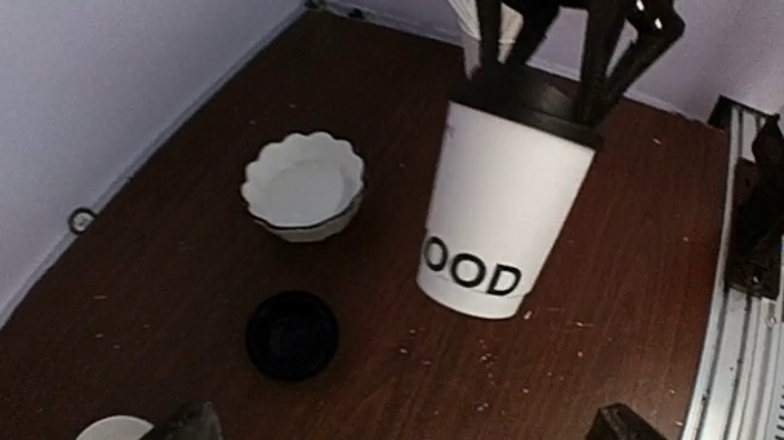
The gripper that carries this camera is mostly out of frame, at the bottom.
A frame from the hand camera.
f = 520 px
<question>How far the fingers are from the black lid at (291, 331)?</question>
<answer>409 mm</answer>
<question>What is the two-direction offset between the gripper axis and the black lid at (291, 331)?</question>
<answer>108 mm to the left and 250 mm down</answer>
